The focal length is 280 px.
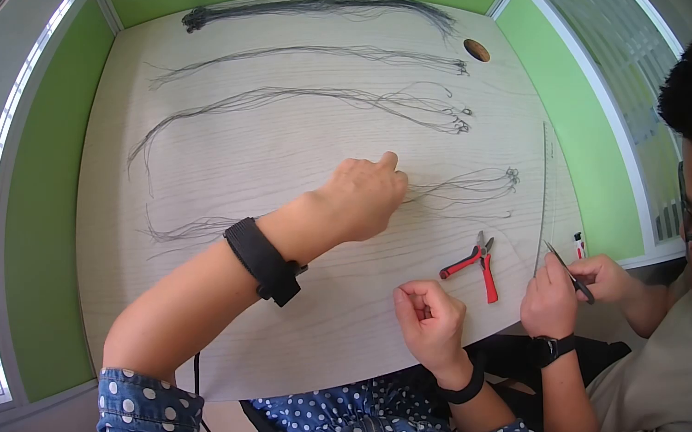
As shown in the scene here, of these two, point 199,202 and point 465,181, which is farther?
point 465,181

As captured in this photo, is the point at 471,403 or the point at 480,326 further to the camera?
the point at 480,326

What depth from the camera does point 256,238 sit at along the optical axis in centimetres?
18.3

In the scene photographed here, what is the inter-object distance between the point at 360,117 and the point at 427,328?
0.260 metres

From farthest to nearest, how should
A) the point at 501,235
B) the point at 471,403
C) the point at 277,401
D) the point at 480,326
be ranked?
the point at 277,401 → the point at 501,235 → the point at 480,326 → the point at 471,403

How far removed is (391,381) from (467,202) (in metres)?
0.313

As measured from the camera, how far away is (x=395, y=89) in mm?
368

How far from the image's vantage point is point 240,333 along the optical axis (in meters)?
0.266

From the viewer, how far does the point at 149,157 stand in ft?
0.938

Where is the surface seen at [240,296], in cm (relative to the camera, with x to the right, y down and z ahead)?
(-7.0, 5.4, 17.5)

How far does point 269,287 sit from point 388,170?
0.145 meters

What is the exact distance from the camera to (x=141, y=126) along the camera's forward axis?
291mm

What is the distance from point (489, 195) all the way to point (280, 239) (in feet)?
0.986

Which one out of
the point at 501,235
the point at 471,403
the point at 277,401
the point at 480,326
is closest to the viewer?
the point at 471,403

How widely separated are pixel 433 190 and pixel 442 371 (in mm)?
216

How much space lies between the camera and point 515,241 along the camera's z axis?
35.3 cm

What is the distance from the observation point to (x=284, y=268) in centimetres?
19.2

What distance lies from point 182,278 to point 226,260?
0.034 m

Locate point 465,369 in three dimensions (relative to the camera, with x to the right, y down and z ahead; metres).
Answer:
(0.136, 0.172, 0.266)

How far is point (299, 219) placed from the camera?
20.0cm

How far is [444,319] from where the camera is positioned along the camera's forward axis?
0.249m

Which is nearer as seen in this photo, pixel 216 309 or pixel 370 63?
pixel 216 309

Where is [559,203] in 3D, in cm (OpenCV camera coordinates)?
(37.1, -2.1, 38.8)
